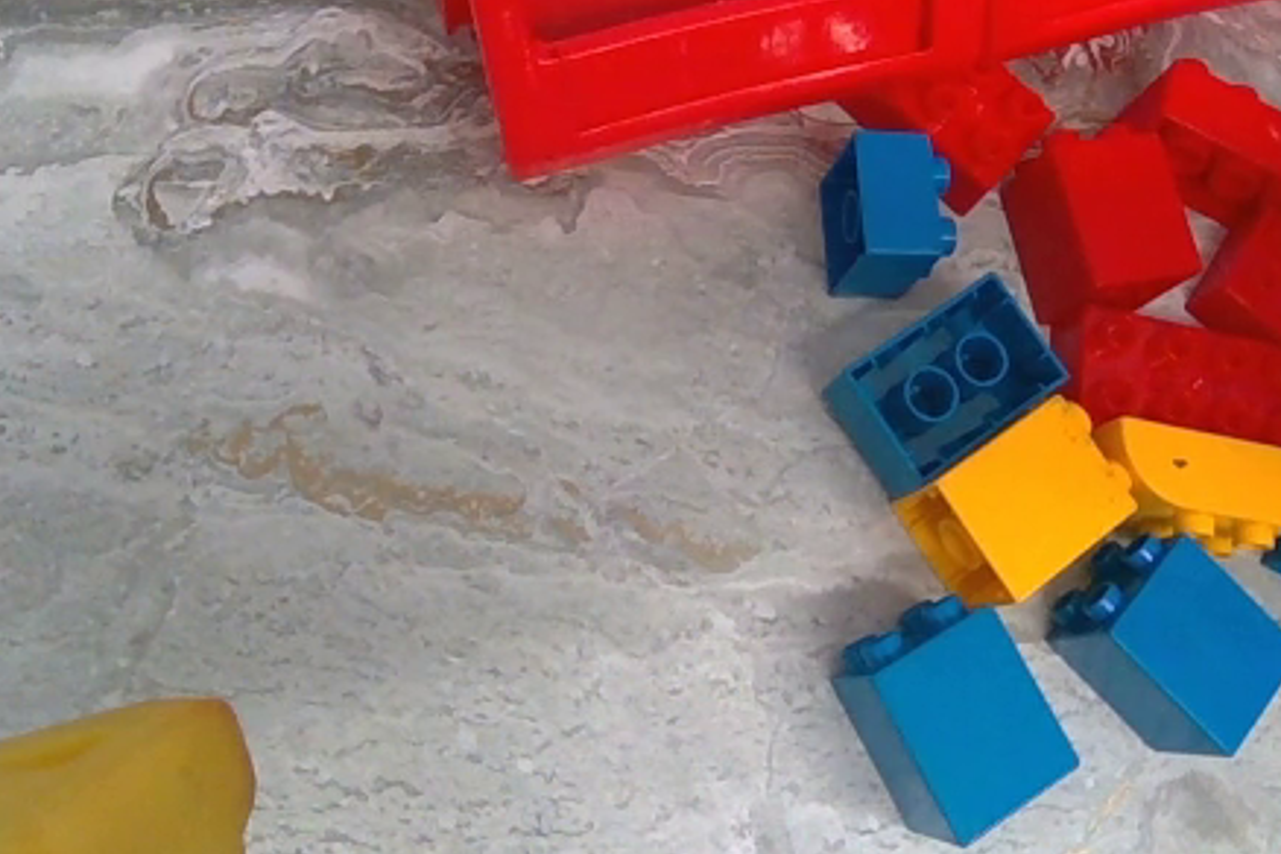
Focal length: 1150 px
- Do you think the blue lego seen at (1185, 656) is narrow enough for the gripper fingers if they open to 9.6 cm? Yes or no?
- yes
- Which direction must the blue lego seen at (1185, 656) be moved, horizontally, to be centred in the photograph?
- left
